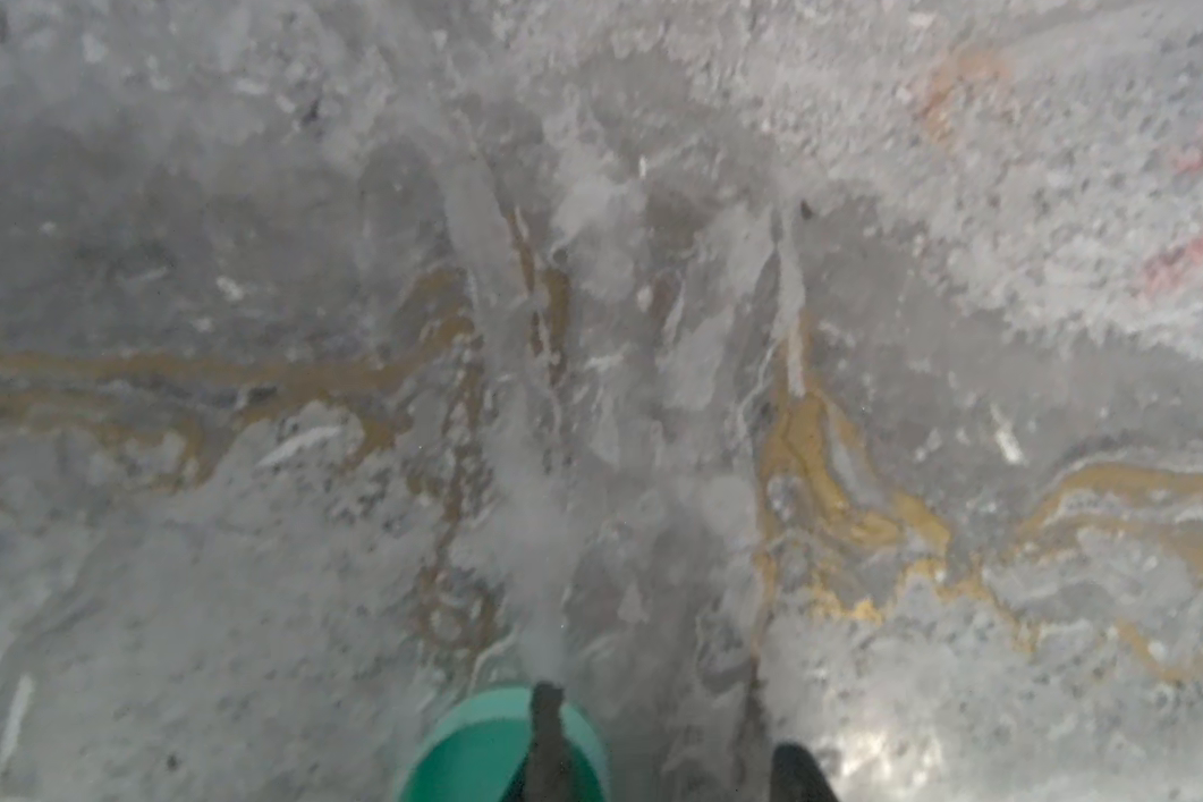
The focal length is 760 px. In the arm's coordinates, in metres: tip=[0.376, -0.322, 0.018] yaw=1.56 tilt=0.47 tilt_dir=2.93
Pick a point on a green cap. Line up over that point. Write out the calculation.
Green cap: pixel (464, 795)
Where the gripper would land: (668, 772)
Offset right in the image ≈ -0.026 m
Offset up in the image ≈ 0.001 m
Image right, in the arm's axes = (cos(yaw), sin(yaw)) = (cos(1.56), sin(1.56)) = (0.011, 1.000)
Image up, in the arm's axes = (-sin(yaw), cos(yaw)) = (-1.000, 0.011)
Move = offset right × image right + offset up × image up = -0.026 × (0.011, 1.000) + 0.001 × (-1.000, 0.011) = (-0.001, -0.026) m
Target = tip + move = (0.376, -0.322) + (-0.001, -0.026) = (0.375, -0.348) m
Length of the move = √((-0.001)² + (-0.026)²) = 0.026 m
Lined up to begin with (within 0.02 m)? 0.026 ≥ 0.02, so no
